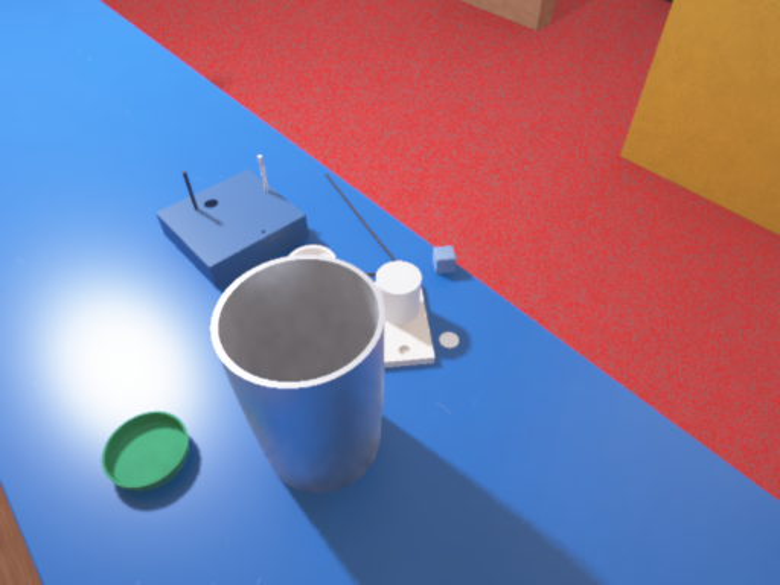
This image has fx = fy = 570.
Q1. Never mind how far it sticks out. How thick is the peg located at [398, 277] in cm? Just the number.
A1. 5.2

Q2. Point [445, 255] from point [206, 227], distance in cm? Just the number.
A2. 31.7

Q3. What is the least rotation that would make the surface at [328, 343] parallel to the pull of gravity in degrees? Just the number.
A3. 3

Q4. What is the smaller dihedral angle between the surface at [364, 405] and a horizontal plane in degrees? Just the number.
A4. 88

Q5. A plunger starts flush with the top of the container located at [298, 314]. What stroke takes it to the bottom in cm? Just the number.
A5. 18.9

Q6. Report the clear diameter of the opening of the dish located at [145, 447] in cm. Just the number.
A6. 7.7

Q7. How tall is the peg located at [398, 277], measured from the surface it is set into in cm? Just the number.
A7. 5.4

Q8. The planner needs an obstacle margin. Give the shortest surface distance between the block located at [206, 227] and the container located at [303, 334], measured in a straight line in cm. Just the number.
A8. 19.8

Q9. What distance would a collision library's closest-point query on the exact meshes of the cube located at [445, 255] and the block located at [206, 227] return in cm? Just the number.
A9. 17.7

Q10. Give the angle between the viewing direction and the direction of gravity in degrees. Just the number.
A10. 42

